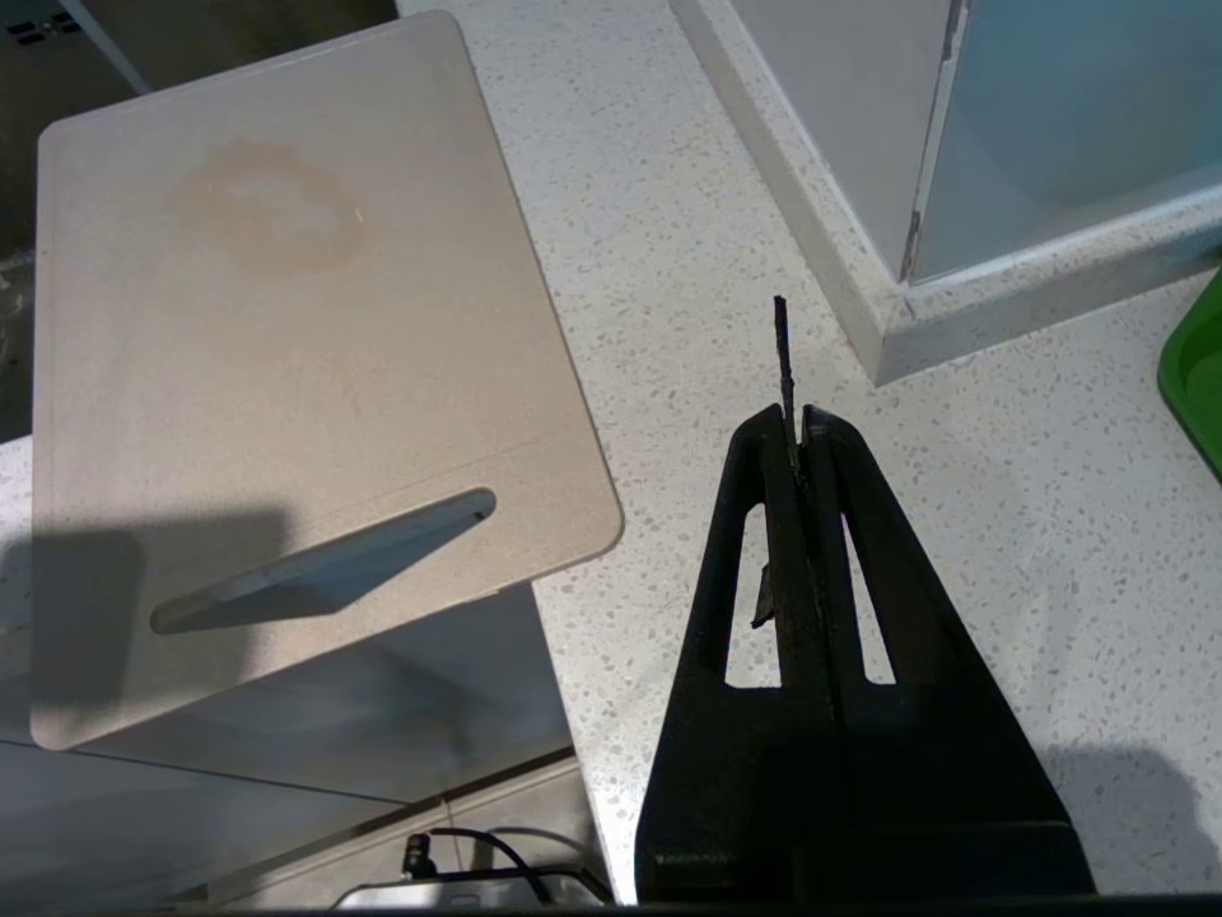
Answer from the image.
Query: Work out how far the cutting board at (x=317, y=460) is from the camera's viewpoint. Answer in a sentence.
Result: The range from the camera to the cutting board at (x=317, y=460) is 0.373 metres.
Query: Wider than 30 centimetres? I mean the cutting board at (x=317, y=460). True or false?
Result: false
